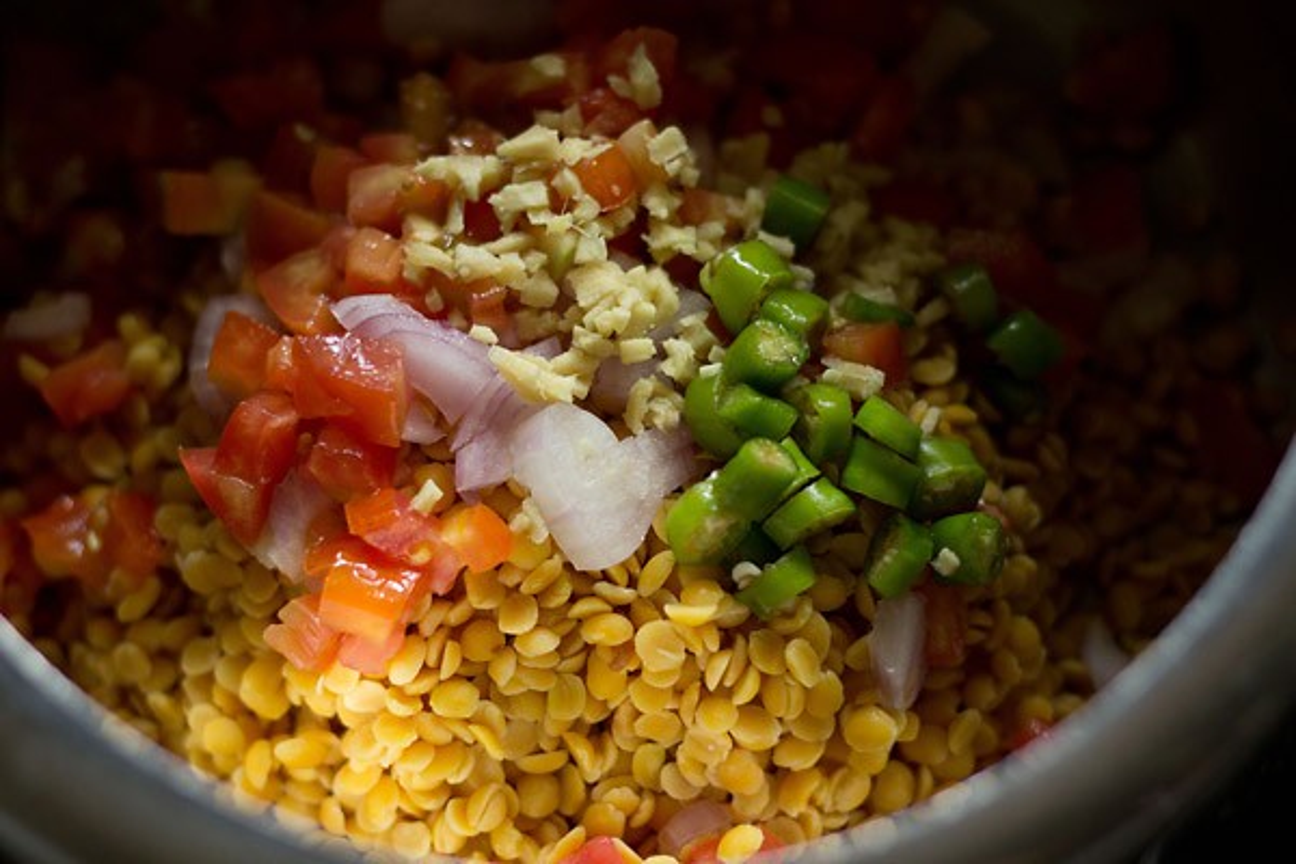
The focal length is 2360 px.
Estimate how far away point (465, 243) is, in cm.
26.6
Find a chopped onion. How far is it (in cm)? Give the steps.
Position in the image: (595, 480)
Edges: (515, 433), (653, 515)
Apparent size = sqrt((653 - 515)^2 + (515 - 433)^2) = 161 px
Physical size: about 1.7 cm
Distance from the camera = focal length * physical size / apparent size = 2360 * 1.7 / 161 = 24.9 cm
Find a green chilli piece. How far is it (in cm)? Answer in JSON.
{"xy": [744, 279], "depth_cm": 26.1}
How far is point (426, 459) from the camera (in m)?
0.261
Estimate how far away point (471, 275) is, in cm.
25.9
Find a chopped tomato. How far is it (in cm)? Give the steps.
Position in the image: (247, 463)
Edges: (221, 519), (277, 394)
Apparent size = sqrt((277 - 221)^2 + (519 - 394)^2) = 137 px
Physical size: about 1.5 cm
Distance from the camera = focal length * physical size / apparent size = 2360 * 1.5 / 137 = 25.8 cm
